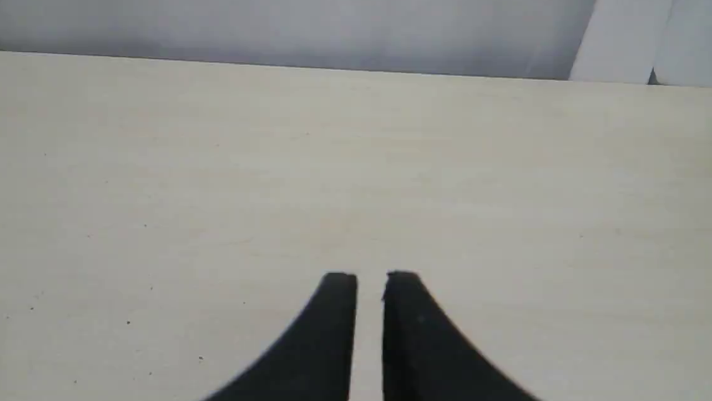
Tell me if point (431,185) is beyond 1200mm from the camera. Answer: No.
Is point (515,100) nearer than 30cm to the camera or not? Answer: No.
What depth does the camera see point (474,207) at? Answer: ~45.6cm.
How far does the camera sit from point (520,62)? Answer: ~71.6cm.
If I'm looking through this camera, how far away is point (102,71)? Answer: ~63.2cm.
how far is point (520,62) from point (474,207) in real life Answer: ~33.6cm.
